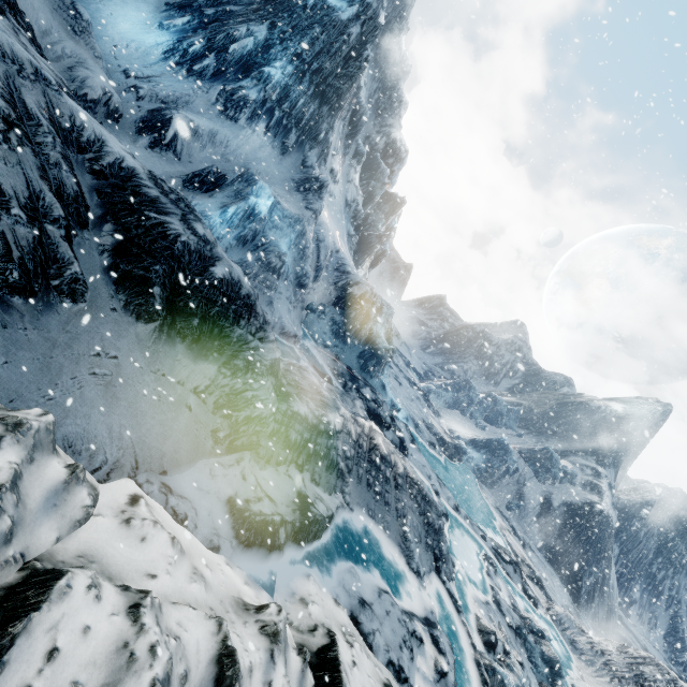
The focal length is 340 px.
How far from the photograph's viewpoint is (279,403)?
10.9m

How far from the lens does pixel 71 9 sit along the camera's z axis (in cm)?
1552

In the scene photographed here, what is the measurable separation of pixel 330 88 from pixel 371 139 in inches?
617

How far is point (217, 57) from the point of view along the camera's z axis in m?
20.9

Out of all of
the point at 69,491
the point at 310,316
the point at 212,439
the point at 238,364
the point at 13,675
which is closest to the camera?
the point at 13,675

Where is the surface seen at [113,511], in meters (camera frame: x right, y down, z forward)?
(-3.58, 2.61, 5.34)

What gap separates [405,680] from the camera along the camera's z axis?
8500 mm

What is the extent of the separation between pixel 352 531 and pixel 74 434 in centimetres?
913

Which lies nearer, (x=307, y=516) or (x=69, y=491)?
(x=69, y=491)

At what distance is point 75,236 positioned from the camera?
7301 mm

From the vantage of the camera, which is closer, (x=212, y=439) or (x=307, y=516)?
(x=212, y=439)

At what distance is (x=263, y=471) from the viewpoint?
31.4ft

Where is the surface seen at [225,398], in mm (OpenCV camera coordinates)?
(-3101, 1458, 9062)

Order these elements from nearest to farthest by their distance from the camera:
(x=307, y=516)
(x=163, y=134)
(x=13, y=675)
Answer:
(x=13, y=675) < (x=307, y=516) < (x=163, y=134)

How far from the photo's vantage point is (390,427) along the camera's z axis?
22.6 m

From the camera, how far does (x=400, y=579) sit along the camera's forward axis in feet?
40.1

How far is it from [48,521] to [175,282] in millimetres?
6056

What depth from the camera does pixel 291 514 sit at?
8914mm

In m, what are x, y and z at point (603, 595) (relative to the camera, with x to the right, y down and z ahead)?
(33.41, 32.31, 44.09)

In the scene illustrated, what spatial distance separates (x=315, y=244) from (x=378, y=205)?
63.6 ft

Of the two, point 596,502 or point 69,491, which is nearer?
point 69,491

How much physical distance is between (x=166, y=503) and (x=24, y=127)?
7956 millimetres

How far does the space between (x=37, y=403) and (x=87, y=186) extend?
5.51m
